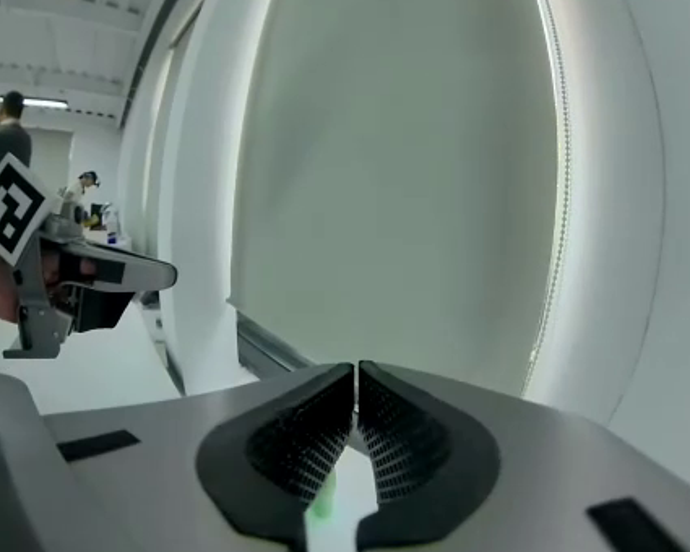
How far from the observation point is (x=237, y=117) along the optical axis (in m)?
0.64

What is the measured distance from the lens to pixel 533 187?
0.787ft

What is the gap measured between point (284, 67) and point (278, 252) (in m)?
0.48

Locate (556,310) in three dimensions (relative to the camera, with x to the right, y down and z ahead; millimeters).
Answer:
(252, 50, 242)

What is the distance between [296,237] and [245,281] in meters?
0.26

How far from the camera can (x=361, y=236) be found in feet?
1.35

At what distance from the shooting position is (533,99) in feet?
0.70

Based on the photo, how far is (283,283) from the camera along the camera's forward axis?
0.56 m

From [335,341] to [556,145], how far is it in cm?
47.2

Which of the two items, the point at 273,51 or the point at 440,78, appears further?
the point at 273,51

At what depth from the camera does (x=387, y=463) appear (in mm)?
83

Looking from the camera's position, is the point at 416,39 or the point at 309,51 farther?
the point at 309,51

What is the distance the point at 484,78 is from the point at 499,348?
0.37 metres

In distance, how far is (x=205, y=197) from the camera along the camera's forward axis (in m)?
0.65

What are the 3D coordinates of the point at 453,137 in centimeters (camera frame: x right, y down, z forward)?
(15.2, -19.0, 28.9)

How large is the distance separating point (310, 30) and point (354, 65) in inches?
9.07

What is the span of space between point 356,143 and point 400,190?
0.13m

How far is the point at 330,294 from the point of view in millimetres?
472

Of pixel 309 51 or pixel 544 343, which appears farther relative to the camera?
pixel 309 51

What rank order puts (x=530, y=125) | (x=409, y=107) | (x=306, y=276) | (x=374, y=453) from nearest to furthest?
(x=374, y=453) < (x=530, y=125) < (x=409, y=107) < (x=306, y=276)

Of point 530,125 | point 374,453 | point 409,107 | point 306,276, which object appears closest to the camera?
point 374,453

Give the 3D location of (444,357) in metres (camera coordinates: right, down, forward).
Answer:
(0.145, 0.124, 0.345)

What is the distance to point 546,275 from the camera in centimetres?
24.8
